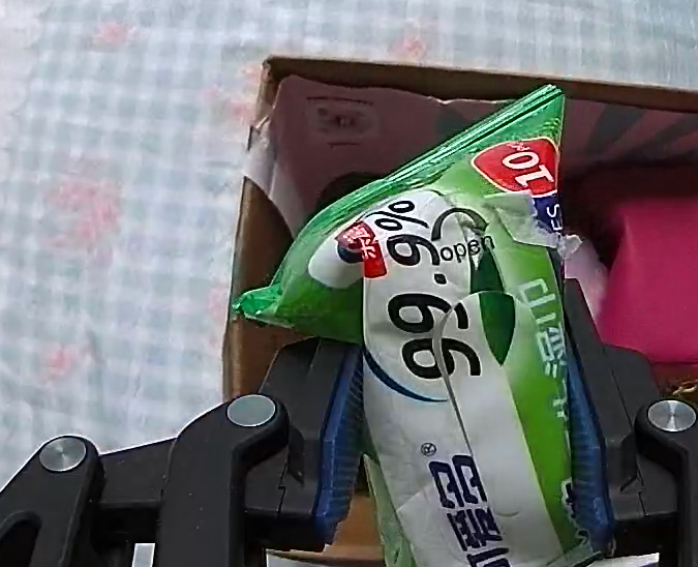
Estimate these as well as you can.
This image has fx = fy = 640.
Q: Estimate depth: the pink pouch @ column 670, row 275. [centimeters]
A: 24.4 centimeters
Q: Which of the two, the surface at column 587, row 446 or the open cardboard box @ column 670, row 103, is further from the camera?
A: the open cardboard box @ column 670, row 103
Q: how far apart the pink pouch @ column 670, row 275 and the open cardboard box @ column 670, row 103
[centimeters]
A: 7.3 centimeters
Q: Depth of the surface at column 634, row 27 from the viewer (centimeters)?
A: 31.8 centimeters
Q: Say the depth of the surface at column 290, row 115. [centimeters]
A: 23.7 centimeters
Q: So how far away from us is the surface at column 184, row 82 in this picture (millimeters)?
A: 326 millimeters
